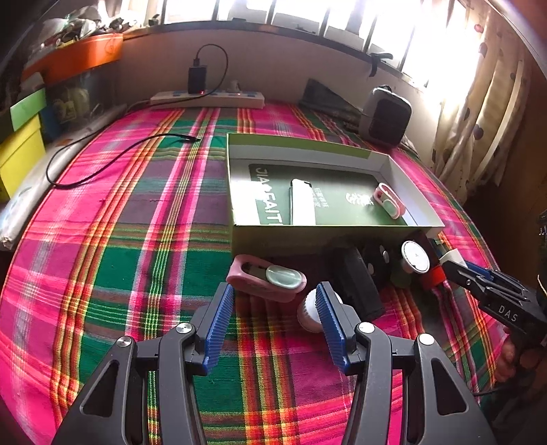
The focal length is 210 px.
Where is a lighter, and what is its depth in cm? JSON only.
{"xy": [303, 203], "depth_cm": 19.5}
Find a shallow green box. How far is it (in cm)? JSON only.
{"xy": [318, 148], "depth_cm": 25.6}
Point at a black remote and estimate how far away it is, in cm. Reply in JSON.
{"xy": [359, 282], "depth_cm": 13.3}
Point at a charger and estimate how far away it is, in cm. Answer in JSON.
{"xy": [197, 79], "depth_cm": 34.8}
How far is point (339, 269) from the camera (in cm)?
14.7
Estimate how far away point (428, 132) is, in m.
0.571
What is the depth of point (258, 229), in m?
0.136
